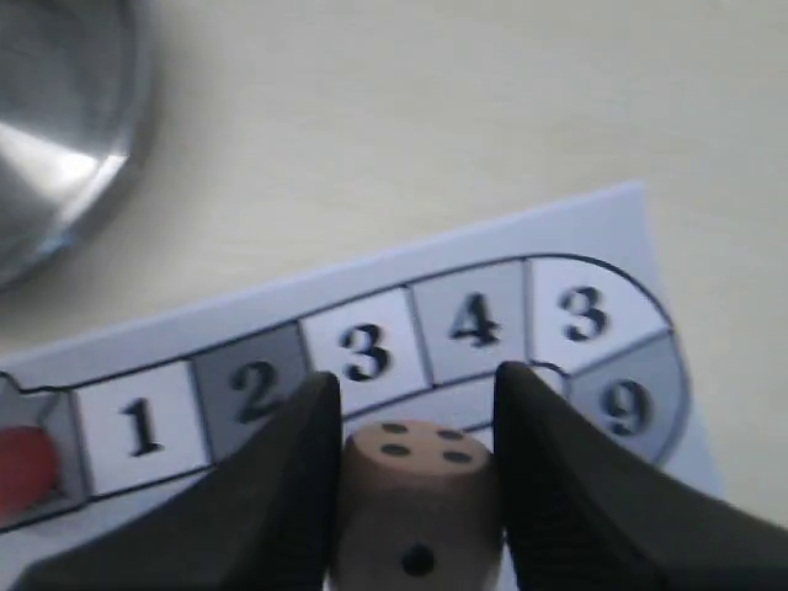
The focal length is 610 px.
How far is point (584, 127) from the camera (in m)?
0.260
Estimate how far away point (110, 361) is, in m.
0.249
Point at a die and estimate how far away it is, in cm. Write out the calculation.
Position in the image: (416, 504)
Opposite edges: (339, 505), (499, 505)
Apparent size = 499 - 339 = 160 px
Real size ≈ 2.7 cm
Depth = focal length * real size / apparent size = 610 * 2.7 / 160 = 10.3 cm
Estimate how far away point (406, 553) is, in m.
0.094
